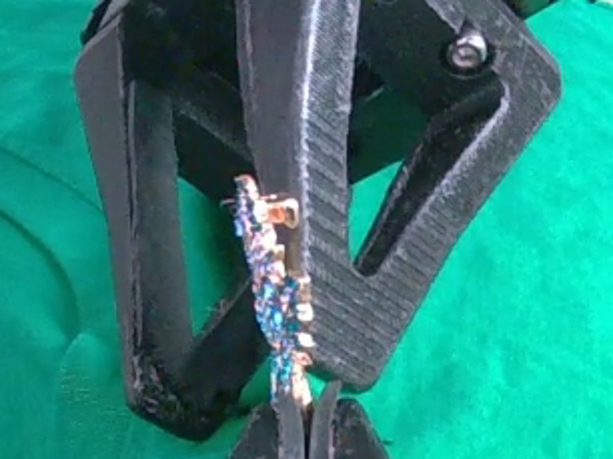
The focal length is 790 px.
Looking at this photo, what's the depth of the spot at (307,109) in cm?
Approximately 10.9 cm.
Looking at this photo, what's the depth of the spot at (185,63) in cm?
Approximately 16.0 cm.
Looking at this photo, what's the depth of the spot at (595,109) in cm?
Approximately 32.7 cm.
Looking at this photo, what's the depth of the spot at (325,221) in cm?
Approximately 10.8 cm.
Looking at this photo, what's the depth of the spot at (423,257) in cm?
Approximately 12.2 cm.
Looking at this photo, what's the depth of the spot at (535,99) in cm?
Approximately 14.2 cm.
